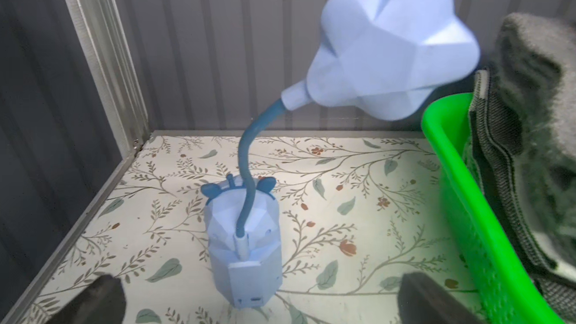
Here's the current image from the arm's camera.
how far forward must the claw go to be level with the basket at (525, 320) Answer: 21 mm
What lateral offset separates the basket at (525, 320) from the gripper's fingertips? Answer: right: 128 mm
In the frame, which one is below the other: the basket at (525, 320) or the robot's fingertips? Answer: the basket at (525, 320)
